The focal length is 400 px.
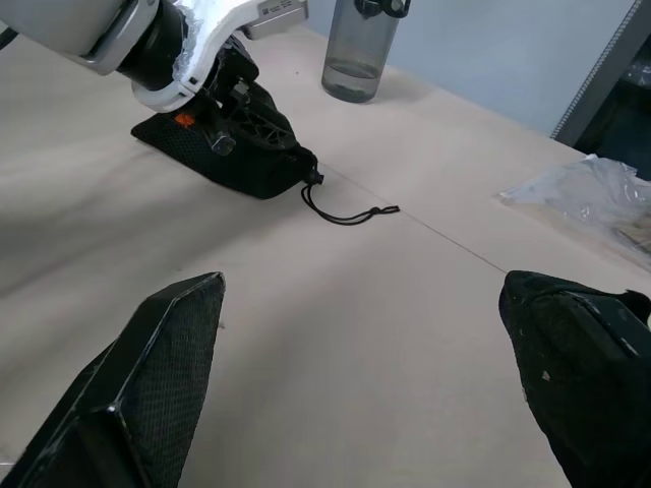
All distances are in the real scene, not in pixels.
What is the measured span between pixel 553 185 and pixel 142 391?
21.31 inches

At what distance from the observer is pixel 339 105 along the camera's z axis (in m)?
0.542

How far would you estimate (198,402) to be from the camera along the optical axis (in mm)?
80

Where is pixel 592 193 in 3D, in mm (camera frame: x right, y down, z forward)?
(337, -63, 493)

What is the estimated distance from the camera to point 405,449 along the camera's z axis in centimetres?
21.0

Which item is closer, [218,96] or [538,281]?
[538,281]

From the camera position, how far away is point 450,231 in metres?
0.376

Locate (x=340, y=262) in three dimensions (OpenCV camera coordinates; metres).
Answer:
(0.013, 0.015, 0.310)

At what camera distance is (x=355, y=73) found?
53.5cm

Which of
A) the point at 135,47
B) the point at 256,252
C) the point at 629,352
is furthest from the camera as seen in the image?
the point at 256,252

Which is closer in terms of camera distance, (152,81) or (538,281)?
(538,281)

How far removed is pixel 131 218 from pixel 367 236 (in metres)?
0.188

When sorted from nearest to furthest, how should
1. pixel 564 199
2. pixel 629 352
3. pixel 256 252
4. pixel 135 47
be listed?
1. pixel 629 352
2. pixel 135 47
3. pixel 256 252
4. pixel 564 199

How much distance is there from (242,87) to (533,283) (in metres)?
0.226

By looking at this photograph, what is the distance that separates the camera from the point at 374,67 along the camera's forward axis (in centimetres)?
53.4

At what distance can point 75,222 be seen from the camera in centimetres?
28.0

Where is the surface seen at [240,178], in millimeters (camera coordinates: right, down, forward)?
(-72, -57, 345)

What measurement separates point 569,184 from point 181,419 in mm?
555

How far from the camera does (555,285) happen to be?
81 millimetres

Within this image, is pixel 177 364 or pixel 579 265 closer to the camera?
pixel 177 364

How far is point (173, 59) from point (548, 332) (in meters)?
0.231

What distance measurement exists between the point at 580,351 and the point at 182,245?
0.264 m

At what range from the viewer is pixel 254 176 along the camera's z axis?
34.5 cm
